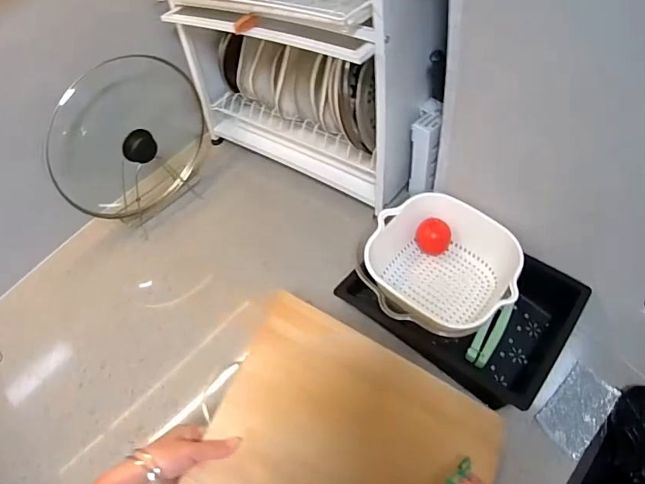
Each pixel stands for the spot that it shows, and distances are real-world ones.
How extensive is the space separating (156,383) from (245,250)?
0.29 meters

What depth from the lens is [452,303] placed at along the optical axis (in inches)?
29.90

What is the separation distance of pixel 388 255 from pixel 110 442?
535 millimetres

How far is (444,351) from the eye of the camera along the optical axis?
0.71 metres

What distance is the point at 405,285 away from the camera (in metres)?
0.78

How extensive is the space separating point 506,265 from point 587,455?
0.34 m

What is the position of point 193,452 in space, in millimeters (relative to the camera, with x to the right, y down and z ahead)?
(-126, 216, 444)

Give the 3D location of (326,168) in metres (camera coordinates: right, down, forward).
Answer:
(0.011, -0.143, 0.933)

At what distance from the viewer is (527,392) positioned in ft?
1.98

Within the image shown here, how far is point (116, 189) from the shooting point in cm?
97.0

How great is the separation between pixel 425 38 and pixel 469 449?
0.59m

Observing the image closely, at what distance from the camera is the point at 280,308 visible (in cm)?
57.5

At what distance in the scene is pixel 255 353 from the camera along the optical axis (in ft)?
1.74

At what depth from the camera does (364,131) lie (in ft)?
2.65

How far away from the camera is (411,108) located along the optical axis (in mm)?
778

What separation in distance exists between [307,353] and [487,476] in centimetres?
32.3

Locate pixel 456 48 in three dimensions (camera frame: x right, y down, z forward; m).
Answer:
(0.195, -0.263, 0.603)
